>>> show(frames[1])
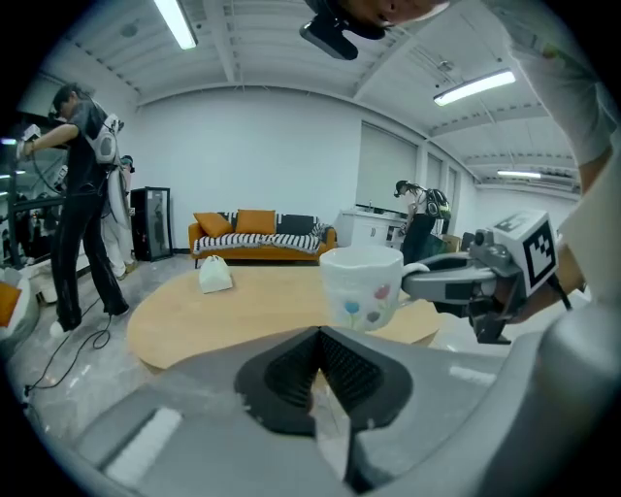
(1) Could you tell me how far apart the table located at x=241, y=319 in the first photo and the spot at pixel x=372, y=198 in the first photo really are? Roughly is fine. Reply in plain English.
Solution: The real-world distance between the table located at x=241, y=319 in the first photo and the spot at pixel x=372, y=198 in the first photo is approximately 2.8 metres.
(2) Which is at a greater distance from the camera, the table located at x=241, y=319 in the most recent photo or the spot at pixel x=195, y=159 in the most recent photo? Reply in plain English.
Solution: Between the table located at x=241, y=319 in the most recent photo and the spot at pixel x=195, y=159 in the most recent photo, the more distant from the lens is the spot at pixel x=195, y=159 in the most recent photo.
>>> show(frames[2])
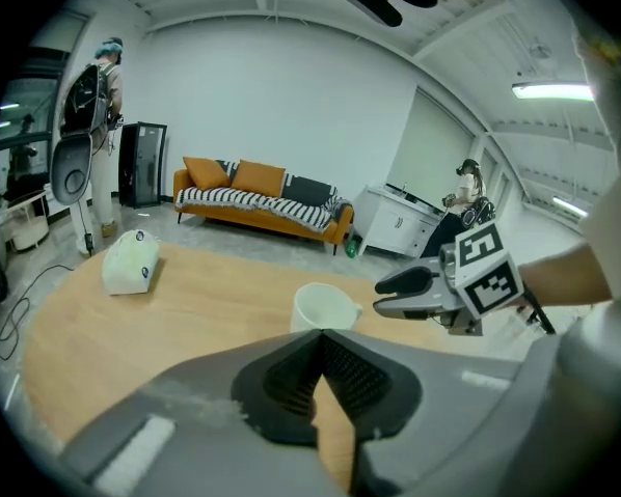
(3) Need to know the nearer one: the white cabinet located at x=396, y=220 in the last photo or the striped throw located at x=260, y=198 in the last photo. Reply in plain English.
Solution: Of the white cabinet located at x=396, y=220 in the last photo and the striped throw located at x=260, y=198 in the last photo, the lower depth value goes to the striped throw.
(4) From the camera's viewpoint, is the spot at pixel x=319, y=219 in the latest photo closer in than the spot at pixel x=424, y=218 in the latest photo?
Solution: yep
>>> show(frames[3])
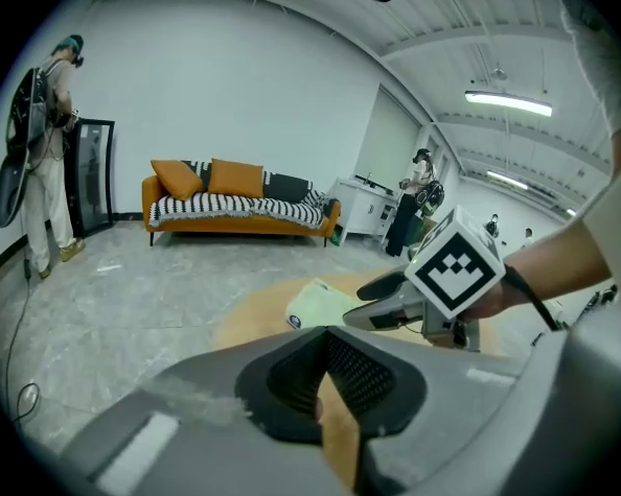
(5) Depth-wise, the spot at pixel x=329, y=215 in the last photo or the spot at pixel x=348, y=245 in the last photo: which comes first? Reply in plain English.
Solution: Comparing the spot at pixel x=329, y=215 in the last photo and the spot at pixel x=348, y=245 in the last photo, the smaller distance from the camera belongs to the spot at pixel x=329, y=215 in the last photo.
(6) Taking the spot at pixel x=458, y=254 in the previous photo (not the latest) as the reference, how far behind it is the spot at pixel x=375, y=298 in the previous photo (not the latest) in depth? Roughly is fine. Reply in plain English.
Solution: Taking the spot at pixel x=458, y=254 in the previous photo (not the latest) as the reference, the spot at pixel x=375, y=298 in the previous photo (not the latest) is farther away by 0.3 metres.
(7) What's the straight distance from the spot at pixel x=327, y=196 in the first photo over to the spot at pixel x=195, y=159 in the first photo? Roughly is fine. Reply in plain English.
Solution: The Euclidean distance from the spot at pixel x=327, y=196 in the first photo to the spot at pixel x=195, y=159 in the first photo measures 2.1 metres.
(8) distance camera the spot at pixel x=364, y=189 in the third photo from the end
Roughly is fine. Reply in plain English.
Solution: The spot at pixel x=364, y=189 in the third photo from the end sits 2.4 metres from the camera.
